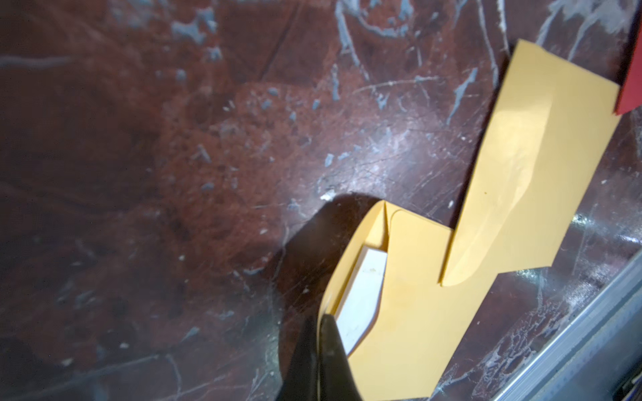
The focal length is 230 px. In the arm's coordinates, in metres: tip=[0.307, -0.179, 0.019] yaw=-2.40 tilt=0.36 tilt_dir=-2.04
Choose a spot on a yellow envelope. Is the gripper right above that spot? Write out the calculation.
Yellow envelope: pixel (553, 121)
Where the gripper would land: (313, 310)
Error right in the picture ≈ 0.128 m
Error up in the picture ≈ 0.076 m
Picture right, in the arm's axes = (cos(yaw), sin(yaw)) = (cos(-2.40), sin(-2.40)) = (-0.737, -0.675)
Picture up, in the arm's axes = (-sin(yaw), cos(yaw)) = (0.675, -0.737)
Move = error right * picture right + error up * picture up = 0.128 * (-0.737, -0.675) + 0.076 * (0.675, -0.737) = (-0.043, -0.142) m
New position = tip + move = (0.307, -0.179) + (-0.043, -0.142) = (0.264, -0.321) m
Distance to move = sqrt((-0.043)^2 + (-0.142)^2) = 0.148 m
Lined up (within 0.02 m)? 0.148 >= 0.02, so no
